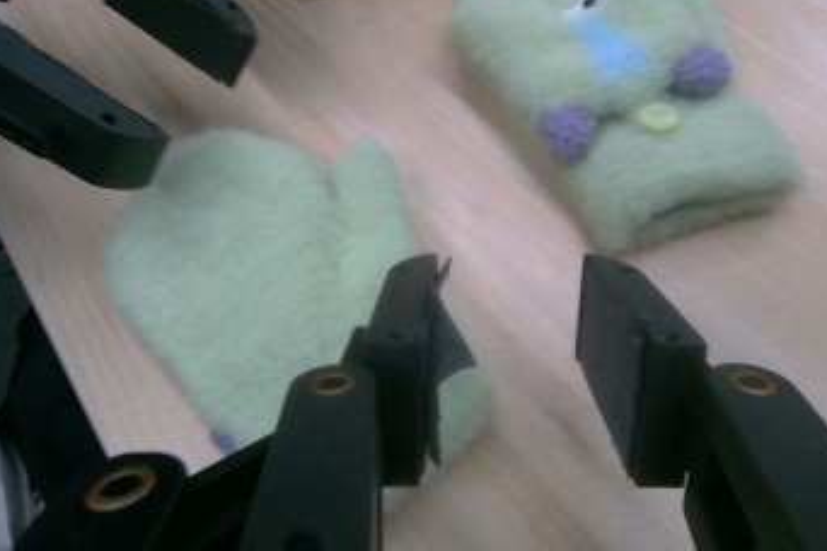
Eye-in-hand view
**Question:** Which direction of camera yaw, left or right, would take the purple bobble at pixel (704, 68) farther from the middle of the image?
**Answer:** Left

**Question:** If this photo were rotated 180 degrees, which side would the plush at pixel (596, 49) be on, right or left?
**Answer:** Left

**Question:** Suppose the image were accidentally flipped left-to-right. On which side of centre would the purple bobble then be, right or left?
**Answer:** Left

